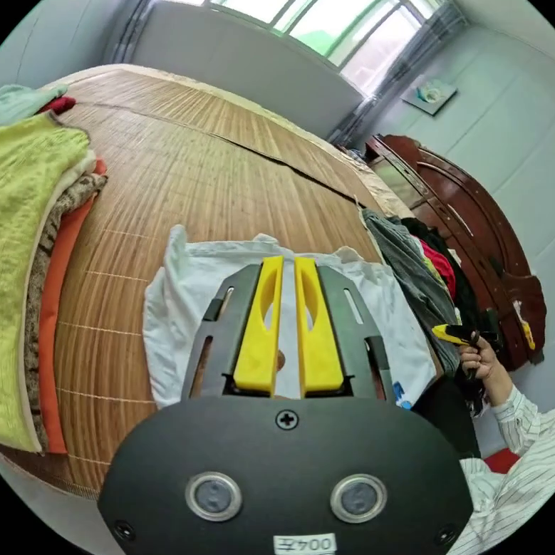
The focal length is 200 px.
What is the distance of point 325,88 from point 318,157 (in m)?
1.76

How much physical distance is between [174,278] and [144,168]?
0.37 meters

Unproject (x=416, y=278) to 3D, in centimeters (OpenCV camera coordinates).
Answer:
(60.8, 1.1, 75.9)

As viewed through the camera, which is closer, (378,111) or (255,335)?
(255,335)

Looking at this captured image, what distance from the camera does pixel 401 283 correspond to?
30.58 inches

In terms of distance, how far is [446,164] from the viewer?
1461 mm

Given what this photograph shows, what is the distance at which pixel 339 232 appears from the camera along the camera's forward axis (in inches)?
30.00

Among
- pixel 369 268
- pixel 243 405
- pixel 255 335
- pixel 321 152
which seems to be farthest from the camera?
pixel 321 152

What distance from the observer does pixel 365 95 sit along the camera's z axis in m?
1.96

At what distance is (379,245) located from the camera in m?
0.87

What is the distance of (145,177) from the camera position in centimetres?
40.3

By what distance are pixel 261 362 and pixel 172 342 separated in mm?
237

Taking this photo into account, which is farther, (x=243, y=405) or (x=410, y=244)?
(x=410, y=244)

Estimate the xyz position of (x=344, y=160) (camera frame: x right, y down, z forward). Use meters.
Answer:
(0.659, -1.150, 1.719)

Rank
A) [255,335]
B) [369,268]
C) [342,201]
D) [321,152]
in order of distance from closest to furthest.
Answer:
1. [255,335]
2. [369,268]
3. [342,201]
4. [321,152]

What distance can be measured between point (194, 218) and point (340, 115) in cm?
303.7

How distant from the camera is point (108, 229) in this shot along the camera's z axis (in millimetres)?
297

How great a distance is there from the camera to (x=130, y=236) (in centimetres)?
31.9

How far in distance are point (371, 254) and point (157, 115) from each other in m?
1.10

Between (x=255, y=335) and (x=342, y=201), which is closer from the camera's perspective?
(x=255, y=335)

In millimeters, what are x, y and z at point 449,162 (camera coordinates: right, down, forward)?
(1825, -1193, 1433)

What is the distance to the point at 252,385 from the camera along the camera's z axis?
6.4 cm

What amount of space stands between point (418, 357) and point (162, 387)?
0.72 meters
